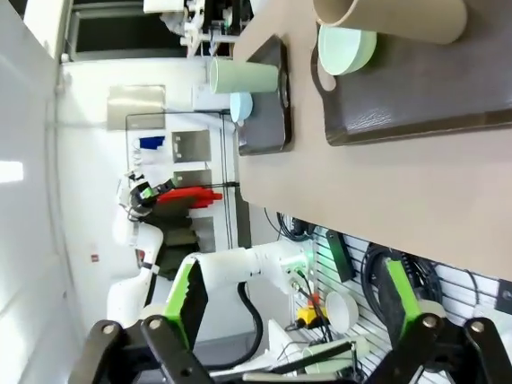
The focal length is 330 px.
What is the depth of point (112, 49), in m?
3.612
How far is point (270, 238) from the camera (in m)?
3.470
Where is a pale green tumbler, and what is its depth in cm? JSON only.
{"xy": [230, 76], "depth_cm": 71.7}
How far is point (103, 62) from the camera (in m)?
3.622
